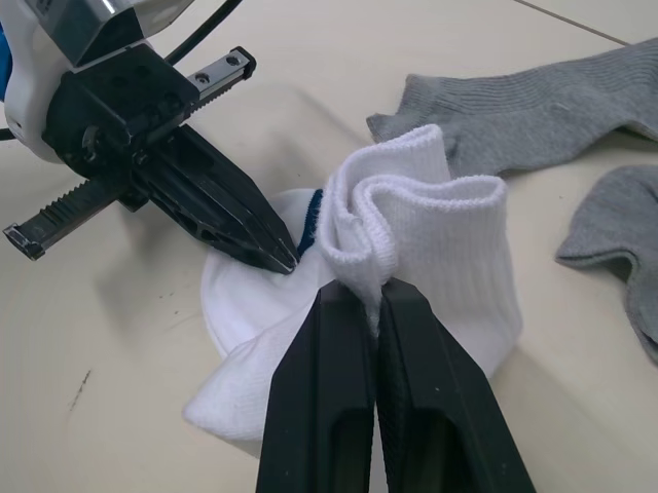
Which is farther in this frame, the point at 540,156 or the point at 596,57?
the point at 596,57

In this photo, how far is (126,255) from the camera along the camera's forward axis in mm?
189

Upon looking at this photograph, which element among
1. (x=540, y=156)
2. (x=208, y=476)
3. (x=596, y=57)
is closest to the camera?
(x=208, y=476)

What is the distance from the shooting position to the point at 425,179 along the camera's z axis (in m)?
0.109

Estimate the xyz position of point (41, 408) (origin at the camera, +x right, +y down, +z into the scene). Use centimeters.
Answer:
(-10.8, 6.2, 15.0)

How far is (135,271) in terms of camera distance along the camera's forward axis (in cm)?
18.3

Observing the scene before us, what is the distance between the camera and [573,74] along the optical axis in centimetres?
22.0

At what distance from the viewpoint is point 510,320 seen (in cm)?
12.8

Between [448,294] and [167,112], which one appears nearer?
[448,294]

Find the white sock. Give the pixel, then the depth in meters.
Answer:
(422, 211), 0.093 meters

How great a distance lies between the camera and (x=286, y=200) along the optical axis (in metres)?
0.192

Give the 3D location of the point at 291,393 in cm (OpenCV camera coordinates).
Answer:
(-0.6, 2.4, 6.4)

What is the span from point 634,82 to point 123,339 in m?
0.280

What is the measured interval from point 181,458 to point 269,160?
0.145m

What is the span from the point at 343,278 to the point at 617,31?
28.7 cm

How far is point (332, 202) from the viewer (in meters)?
0.100

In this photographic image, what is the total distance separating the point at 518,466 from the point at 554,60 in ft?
0.854

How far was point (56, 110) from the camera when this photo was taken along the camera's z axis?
0.151m
